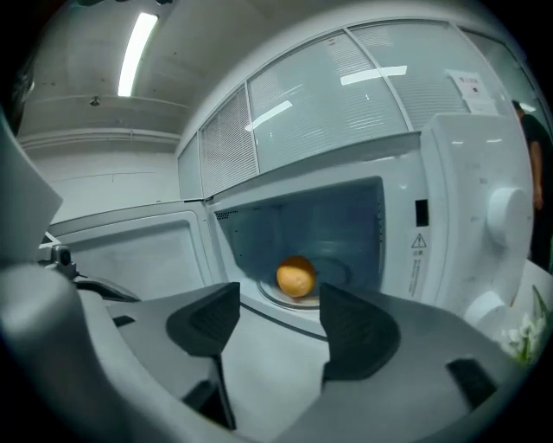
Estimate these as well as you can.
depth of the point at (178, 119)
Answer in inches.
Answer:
About 69.8 in.
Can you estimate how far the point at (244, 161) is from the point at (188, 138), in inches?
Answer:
About 64.2 in.
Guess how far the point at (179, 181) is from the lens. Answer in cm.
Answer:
About 220.8 cm.
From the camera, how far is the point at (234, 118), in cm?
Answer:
About 113.3 cm.
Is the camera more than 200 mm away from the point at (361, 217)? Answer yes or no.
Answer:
Yes.
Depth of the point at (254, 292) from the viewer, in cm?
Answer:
About 25.0 cm.
